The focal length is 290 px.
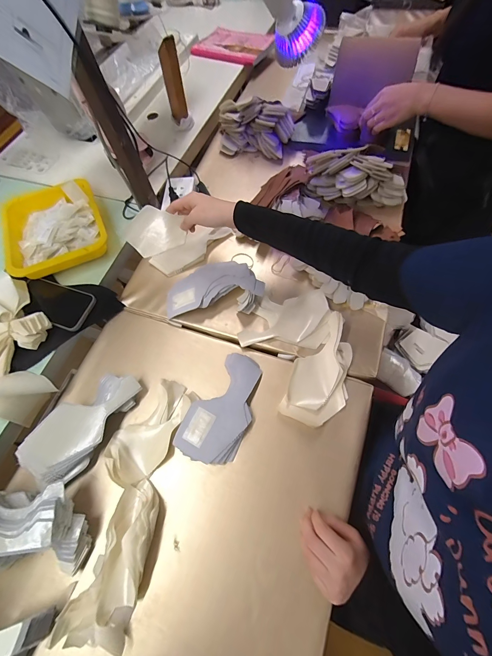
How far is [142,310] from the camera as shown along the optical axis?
596 mm

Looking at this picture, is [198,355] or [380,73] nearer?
[198,355]

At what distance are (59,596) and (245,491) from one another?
288mm

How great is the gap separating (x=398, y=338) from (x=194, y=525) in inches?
26.56

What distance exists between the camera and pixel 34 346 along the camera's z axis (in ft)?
1.679

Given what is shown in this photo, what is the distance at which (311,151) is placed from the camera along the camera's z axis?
2.437 ft

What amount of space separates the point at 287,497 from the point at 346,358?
9.50 inches

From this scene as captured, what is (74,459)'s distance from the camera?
449mm

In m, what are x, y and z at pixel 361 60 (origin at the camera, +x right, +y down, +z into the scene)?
(0.290, -0.672, 0.735)

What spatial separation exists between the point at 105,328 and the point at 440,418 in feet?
1.850

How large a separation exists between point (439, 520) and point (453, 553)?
0.081 ft

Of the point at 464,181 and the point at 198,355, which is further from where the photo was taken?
the point at 464,181

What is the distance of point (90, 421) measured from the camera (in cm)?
46.9

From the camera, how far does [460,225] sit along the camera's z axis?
0.779 m

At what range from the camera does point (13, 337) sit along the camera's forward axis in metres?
0.508

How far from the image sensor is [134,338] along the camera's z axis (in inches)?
22.41

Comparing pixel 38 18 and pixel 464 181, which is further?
pixel 464 181

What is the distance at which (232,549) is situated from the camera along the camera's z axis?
0.416m

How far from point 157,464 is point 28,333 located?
12.51 inches

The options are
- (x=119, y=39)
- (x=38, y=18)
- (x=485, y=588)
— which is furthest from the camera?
(x=119, y=39)

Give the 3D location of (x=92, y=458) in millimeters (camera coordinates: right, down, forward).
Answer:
(-249, 212, 474)

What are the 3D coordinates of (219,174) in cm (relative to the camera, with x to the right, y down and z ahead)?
(-6.8, -39.2, 74.7)

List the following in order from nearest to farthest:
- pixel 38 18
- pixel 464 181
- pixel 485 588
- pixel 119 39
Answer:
pixel 485 588
pixel 38 18
pixel 119 39
pixel 464 181
